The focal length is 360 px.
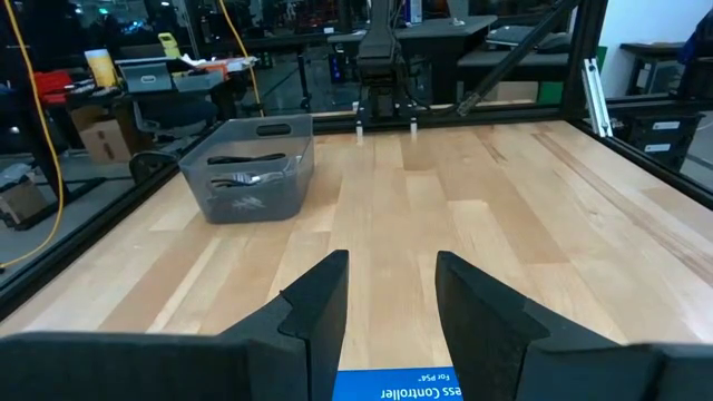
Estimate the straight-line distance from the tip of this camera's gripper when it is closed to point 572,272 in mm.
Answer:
290

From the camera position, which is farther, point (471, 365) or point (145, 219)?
point (145, 219)

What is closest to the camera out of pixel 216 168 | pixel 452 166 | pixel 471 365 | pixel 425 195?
pixel 471 365

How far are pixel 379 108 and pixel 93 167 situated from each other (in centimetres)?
354.0

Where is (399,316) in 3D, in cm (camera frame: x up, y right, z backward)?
(-9.4, 3.3, -29.9)

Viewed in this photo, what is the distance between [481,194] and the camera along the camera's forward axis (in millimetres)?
479

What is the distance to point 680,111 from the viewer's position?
2.369 feet

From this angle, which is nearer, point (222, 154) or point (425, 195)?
point (425, 195)

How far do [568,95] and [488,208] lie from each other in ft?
1.405

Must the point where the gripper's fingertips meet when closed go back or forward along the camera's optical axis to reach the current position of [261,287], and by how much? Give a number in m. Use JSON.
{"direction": "forward", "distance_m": 0.238}

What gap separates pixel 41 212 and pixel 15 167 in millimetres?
452

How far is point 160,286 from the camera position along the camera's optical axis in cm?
36.0

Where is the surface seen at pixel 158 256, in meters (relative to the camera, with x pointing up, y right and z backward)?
(-0.060, -0.230, -0.410)

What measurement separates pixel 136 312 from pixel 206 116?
2.279 m

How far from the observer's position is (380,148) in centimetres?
67.0

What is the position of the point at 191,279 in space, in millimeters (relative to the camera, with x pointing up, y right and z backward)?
(-77, -172, -367)

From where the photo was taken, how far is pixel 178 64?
77.84 inches

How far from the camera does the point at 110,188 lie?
2.838 metres

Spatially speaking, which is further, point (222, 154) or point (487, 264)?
point (222, 154)

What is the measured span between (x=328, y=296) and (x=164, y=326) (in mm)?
301

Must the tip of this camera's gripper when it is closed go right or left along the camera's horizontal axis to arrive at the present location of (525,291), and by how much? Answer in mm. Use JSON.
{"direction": "right", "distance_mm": 134}

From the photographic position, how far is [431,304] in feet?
1.014

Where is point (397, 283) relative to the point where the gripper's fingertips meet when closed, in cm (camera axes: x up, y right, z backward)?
(-5.5, 2.5, -22.7)

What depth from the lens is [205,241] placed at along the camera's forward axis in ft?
1.418

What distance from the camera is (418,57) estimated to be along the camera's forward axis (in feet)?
3.155

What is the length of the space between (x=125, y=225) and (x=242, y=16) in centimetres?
297.4

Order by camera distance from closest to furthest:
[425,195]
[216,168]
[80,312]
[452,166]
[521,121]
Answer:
[80,312] → [216,168] → [425,195] → [452,166] → [521,121]
